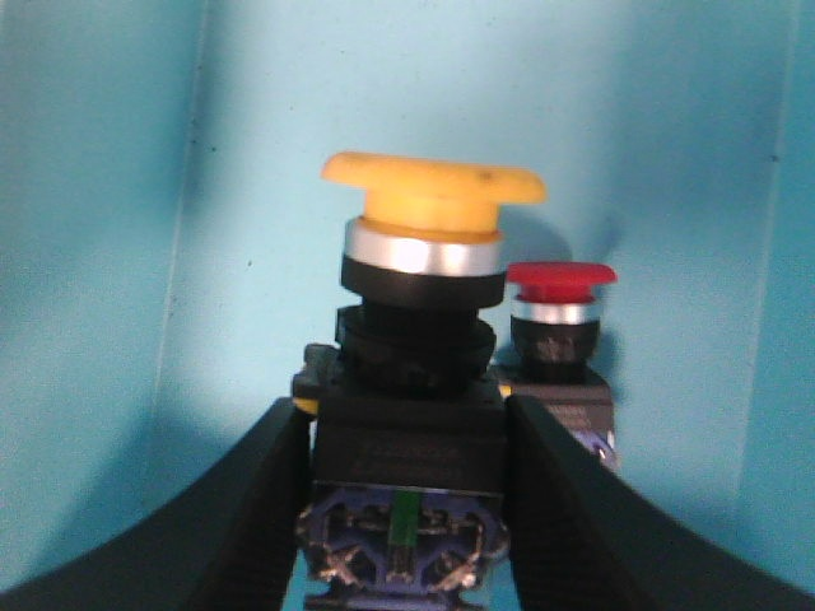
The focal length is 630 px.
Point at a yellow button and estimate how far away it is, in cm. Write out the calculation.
Position in the image: (431, 196)
Opposite edges: (429, 232), (436, 160)
Size in pixels = √((436 − 429)² + (232 − 160)²) = 72 px
True size ≈ 1.1 cm
Depth = focal length × true size / size in pixels = 630 × 1.1 / 72 = 9.6 cm
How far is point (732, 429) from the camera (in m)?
0.237
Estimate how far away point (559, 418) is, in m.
0.210
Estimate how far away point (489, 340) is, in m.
0.108
